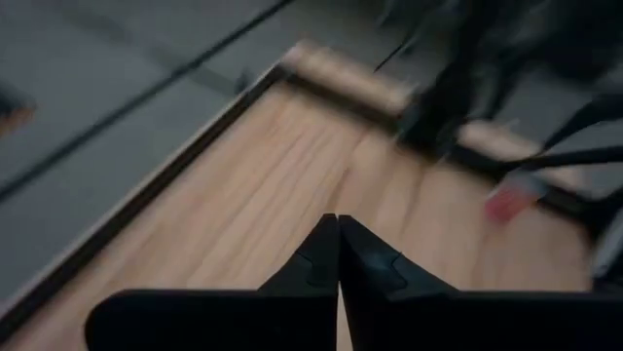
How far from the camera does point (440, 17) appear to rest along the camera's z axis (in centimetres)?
274.3

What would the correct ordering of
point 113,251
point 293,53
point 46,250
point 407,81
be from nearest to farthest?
point 113,251, point 293,53, point 46,250, point 407,81

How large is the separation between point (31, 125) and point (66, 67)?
503 mm

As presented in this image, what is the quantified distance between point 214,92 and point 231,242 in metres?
1.695

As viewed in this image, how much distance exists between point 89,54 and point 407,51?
7.617ft

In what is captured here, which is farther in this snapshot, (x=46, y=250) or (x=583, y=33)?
(x=46, y=250)

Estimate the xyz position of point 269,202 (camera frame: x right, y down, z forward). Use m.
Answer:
(-0.077, 0.042, 0.548)

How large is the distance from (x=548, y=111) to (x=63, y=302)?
299.3 centimetres

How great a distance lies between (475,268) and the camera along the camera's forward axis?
1.768 feet

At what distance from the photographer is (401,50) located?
2584 mm

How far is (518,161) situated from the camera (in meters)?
0.626

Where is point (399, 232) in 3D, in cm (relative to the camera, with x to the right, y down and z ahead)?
(15.2, 9.6, 55.7)

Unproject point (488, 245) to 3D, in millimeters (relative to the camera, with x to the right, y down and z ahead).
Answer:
(319, 122, 572)

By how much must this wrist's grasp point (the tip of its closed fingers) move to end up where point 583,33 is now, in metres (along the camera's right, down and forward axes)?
(0.258, -0.163, 0.201)

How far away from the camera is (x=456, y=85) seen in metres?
0.565

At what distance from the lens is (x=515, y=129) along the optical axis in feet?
7.247

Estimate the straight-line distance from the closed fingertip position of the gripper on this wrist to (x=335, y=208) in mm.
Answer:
457

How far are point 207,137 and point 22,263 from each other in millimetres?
1151

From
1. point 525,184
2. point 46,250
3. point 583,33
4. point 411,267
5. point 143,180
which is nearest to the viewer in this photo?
point 411,267

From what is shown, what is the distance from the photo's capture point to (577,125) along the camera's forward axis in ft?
1.121

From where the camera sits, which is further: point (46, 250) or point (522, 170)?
point (46, 250)

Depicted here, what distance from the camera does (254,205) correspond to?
54.0cm

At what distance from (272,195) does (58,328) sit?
33.5 cm

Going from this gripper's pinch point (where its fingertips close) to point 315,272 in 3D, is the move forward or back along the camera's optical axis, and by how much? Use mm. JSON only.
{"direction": "back", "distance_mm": 44}

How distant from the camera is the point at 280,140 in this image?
25.13 inches

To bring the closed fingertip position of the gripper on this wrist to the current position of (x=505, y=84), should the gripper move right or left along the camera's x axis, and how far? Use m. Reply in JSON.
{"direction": "right", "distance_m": 0.230}
